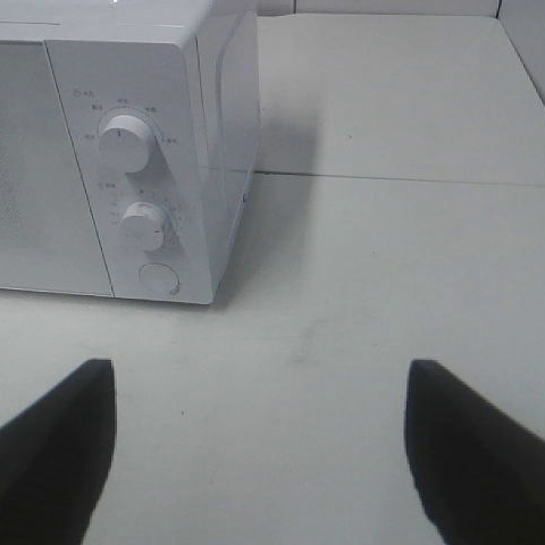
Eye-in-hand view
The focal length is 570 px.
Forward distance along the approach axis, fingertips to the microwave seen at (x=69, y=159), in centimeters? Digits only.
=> 32.1
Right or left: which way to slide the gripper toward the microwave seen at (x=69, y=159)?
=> left
